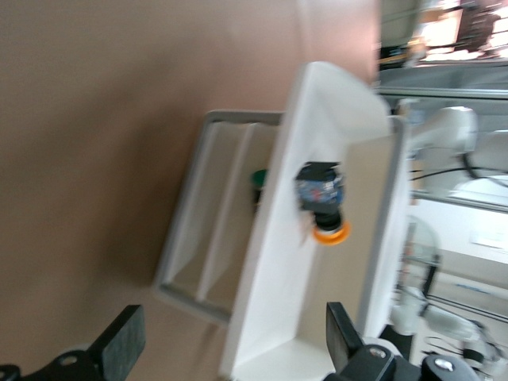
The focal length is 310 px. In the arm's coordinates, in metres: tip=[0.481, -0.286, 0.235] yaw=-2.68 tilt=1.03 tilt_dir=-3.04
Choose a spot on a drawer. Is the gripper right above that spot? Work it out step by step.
Drawer: at (286, 263)
Going straight down, the gripper lands at: (25, 210)
Error right in the image: about 0.123 m
Error up in the image: about -0.057 m
Image right, in the arm's axes = (cos(yaw), sin(yaw)) = (cos(-2.68), sin(-2.68)) = (-0.895, -0.445)
Image up, in the arm's axes = (-sin(yaw), cos(yaw)) = (0.445, -0.895)
Move = error right * image right + error up * image up = 0.123 * (-0.895, -0.445) + (-0.057) * (0.445, -0.895) = (-0.135, -0.004) m
Goal = tip + move = (0.481, -0.286) + (-0.135, -0.004) = (0.346, -0.290) m
Length of the move = sqrt((-0.135)^2 + (-0.004)^2) = 0.135 m
Lined up (within 0.02 m)? 0.135 >= 0.02, so no
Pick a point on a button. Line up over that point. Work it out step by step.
Button: at (321, 202)
Going straight down, the gripper lands at: (25, 210)
Error right in the image: about 0.154 m
Error up in the image: about -0.001 m
Image right, in the arm's axes = (cos(yaw), sin(yaw)) = (cos(-2.68), sin(-2.68)) = (-0.895, -0.445)
Image up, in the arm's axes = (-sin(yaw), cos(yaw)) = (0.445, -0.895)
Move = error right * image right + error up * image up = 0.154 * (-0.895, -0.445) + (-0.001) * (0.445, -0.895) = (-0.138, -0.068) m
Goal = tip + move = (0.481, -0.286) + (-0.138, -0.068) = (0.343, -0.354) m
Length of the move = sqrt((-0.138)^2 + (-0.068)^2) = 0.154 m
Lined up before moving (within 0.02 m)? 0.154 >= 0.02, so no
